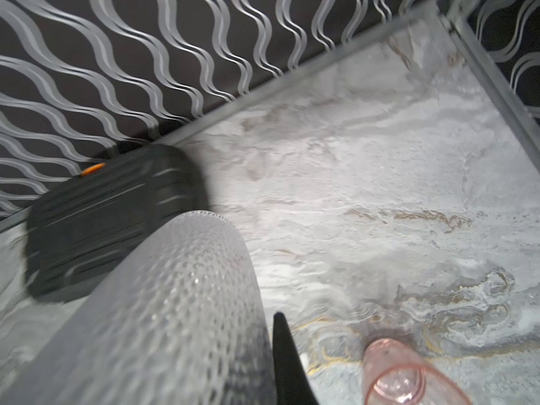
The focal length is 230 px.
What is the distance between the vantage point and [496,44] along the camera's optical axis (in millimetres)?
243

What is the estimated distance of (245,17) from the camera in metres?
0.28

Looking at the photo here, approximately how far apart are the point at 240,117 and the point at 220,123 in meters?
0.03

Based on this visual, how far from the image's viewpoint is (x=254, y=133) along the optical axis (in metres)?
0.32

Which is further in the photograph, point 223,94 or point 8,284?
point 8,284

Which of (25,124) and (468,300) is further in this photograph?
(25,124)

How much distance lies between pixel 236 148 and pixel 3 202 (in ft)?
1.52

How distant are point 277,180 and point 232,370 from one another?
247 millimetres

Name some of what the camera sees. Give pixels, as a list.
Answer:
- pink glass (403,375)

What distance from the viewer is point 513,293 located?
22.1 centimetres

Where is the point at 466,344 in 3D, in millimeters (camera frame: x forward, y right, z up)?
(223, 190, -127)

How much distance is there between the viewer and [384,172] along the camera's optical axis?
10.54 inches

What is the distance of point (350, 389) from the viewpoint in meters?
0.24

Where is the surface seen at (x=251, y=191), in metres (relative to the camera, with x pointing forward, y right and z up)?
(0.304, -0.025, 0.014)

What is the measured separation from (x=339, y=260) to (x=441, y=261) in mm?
103

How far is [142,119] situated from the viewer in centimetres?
35.5

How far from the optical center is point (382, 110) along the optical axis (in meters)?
0.28

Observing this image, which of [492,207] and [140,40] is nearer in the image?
[492,207]
